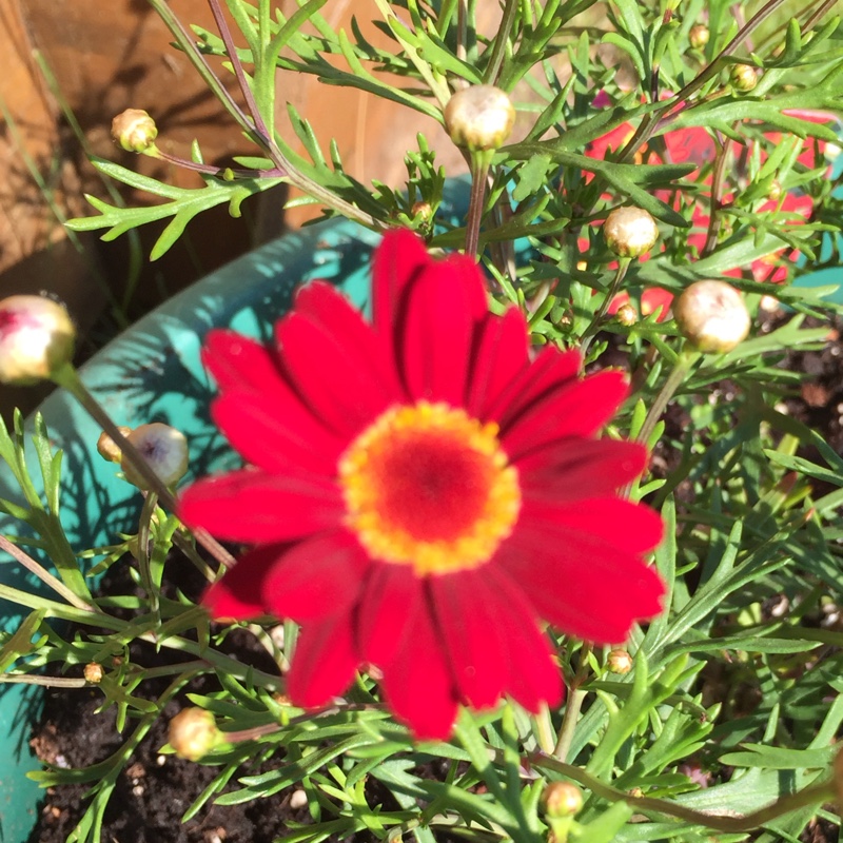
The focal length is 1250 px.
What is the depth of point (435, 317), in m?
0.122
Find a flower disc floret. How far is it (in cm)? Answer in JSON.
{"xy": [430, 488], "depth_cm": 13.2}
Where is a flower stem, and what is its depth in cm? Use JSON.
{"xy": [132, 455], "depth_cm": 11.5}
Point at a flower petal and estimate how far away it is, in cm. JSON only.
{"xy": [582, 583], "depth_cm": 11.9}
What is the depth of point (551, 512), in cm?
12.7
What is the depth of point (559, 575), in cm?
12.1
